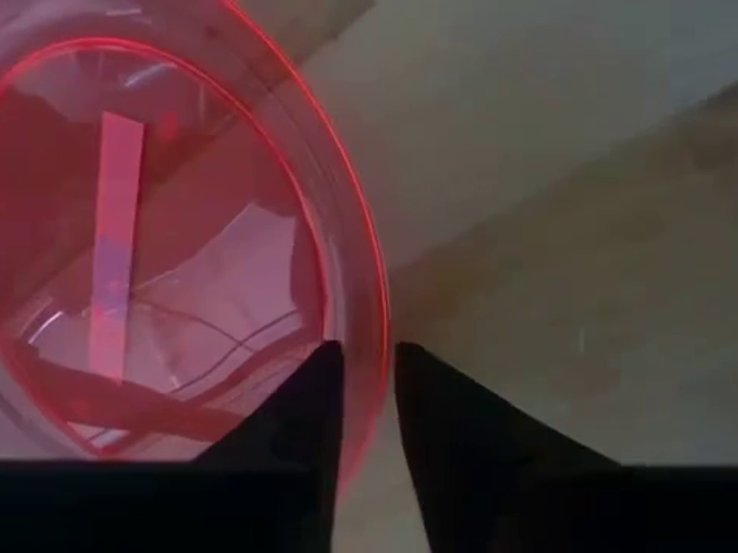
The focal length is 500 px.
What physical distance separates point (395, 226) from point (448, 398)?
44mm

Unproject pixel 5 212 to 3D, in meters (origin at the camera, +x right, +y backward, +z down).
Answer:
(-0.106, -0.136, -0.019)

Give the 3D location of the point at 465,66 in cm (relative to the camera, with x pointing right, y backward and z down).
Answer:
(1.8, -9.7, -4.0)

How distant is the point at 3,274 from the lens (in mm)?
143

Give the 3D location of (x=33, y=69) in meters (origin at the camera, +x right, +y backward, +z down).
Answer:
(-0.086, -0.121, -0.053)

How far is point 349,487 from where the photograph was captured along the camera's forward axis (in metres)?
0.129

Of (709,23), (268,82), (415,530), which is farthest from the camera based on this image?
(415,530)

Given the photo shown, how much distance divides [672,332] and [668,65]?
0.048 meters

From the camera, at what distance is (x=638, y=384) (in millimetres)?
103

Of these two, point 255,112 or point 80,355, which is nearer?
point 255,112

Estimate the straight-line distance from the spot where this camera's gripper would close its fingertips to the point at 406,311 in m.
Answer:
0.014

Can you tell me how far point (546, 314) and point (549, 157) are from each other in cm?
3.1

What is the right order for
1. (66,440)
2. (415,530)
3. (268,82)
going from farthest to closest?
1. (66,440)
2. (415,530)
3. (268,82)

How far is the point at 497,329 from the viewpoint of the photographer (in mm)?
107

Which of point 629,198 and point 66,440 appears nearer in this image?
point 629,198

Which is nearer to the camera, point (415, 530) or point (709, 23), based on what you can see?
point (709, 23)

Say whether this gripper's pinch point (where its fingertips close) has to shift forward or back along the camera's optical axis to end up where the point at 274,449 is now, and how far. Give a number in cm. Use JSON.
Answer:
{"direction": "back", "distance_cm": 5.0}

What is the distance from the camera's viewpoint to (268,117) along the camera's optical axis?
108 mm

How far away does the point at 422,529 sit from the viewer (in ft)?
0.426

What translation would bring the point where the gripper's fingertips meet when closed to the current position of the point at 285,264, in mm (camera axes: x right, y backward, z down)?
(-21, -6, -23)

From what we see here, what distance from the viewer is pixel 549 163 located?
0.099 metres

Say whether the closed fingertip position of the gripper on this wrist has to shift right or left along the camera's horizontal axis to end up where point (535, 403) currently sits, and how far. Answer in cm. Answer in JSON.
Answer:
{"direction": "right", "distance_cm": 3.4}

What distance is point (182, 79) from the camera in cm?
11.1

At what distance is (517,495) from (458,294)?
56 millimetres

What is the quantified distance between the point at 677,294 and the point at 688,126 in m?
0.030

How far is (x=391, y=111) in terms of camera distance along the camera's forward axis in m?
0.103

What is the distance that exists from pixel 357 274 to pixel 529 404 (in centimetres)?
4.7
